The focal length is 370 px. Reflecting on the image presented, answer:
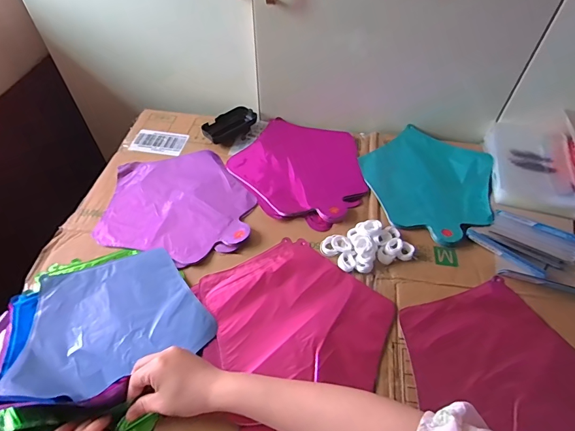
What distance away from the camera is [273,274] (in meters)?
0.537

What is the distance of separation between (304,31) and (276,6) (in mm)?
64

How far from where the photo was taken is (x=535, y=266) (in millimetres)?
551

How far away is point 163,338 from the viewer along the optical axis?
472mm

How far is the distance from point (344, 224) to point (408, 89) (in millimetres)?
578

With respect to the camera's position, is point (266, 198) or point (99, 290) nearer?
point (99, 290)

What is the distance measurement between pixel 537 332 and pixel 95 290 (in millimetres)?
609

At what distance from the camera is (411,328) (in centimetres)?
50.4

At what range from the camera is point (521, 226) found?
0.612m

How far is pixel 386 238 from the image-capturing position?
57.4 cm

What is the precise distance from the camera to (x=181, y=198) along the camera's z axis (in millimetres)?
630

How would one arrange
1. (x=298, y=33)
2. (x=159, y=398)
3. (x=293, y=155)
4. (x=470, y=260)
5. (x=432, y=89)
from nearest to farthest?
(x=159, y=398), (x=470, y=260), (x=298, y=33), (x=293, y=155), (x=432, y=89)

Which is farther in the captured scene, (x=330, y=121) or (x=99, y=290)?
(x=330, y=121)

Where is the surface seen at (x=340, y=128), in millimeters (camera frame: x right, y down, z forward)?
(107, -176, 753)

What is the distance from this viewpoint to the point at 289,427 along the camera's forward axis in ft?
1.211

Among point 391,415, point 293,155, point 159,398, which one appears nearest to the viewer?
point 391,415

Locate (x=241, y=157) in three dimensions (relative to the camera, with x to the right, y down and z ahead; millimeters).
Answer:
(-85, -107, 692)

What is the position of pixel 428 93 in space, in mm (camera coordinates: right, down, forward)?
(367, -319, 974)

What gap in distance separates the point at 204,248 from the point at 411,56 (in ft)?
2.370

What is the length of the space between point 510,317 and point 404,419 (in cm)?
27.8

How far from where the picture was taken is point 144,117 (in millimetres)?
781

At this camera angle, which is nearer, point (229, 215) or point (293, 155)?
point (229, 215)

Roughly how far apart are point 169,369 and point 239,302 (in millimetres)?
142
